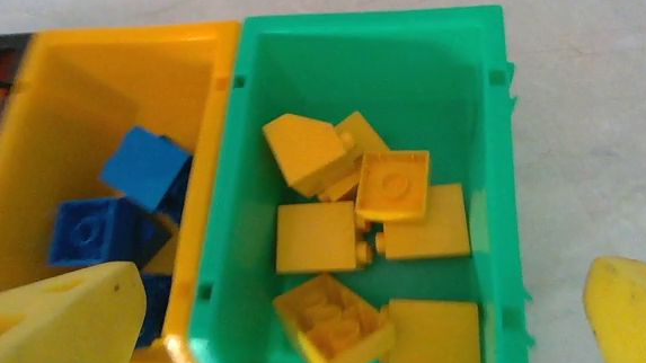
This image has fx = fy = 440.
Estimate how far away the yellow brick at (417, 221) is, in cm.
20.4
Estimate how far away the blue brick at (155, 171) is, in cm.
20.5
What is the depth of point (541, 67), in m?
0.256
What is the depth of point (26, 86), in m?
0.224
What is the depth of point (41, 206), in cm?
22.3
